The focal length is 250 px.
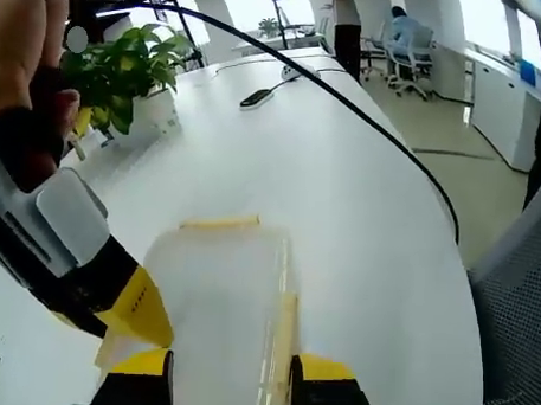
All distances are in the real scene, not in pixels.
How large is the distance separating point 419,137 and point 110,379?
8.040 ft

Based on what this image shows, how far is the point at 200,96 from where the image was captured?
2.615 ft

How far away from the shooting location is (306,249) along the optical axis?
0.24m

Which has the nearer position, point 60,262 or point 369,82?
point 60,262

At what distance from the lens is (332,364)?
89mm

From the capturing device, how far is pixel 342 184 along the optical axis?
0.993ft

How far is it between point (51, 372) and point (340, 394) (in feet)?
1.01

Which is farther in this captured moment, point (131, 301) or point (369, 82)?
point (369, 82)

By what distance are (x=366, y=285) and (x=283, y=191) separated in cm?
15.6

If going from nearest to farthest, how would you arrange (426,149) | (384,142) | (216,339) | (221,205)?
1. (216,339)
2. (221,205)
3. (384,142)
4. (426,149)

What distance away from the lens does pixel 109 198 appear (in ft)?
1.30

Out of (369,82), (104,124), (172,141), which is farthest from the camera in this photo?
(369,82)

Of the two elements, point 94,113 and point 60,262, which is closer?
point 60,262

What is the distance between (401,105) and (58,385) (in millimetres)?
3267

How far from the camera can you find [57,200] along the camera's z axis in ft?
0.19

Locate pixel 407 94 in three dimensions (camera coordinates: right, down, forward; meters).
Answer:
(1.891, -1.513, 2.810)

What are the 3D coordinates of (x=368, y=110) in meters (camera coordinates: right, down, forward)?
(0.207, -0.194, 0.471)

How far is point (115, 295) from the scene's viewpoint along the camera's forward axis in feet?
0.26

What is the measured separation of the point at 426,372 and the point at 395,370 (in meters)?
0.03

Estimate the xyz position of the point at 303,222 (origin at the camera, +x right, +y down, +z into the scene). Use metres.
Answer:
(0.035, 0.020, 0.266)

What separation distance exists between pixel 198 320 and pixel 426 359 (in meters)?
0.20

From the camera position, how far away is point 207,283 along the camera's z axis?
22.3cm

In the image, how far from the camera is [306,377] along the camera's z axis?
8.0cm
